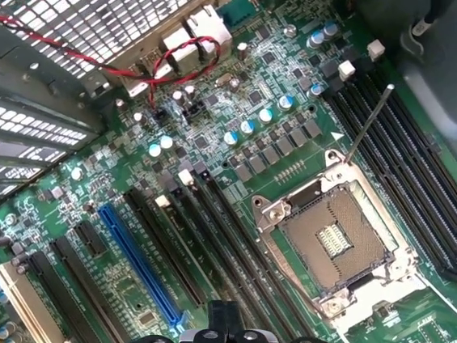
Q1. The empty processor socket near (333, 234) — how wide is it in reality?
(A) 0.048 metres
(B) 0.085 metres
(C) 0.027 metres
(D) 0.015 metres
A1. A

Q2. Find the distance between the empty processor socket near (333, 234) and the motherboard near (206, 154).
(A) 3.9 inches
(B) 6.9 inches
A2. A

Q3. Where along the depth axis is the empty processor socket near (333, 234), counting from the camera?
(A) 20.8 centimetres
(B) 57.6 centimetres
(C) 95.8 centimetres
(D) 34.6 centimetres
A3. A

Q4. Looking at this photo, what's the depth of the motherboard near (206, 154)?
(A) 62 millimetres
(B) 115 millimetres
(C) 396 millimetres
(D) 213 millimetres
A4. D

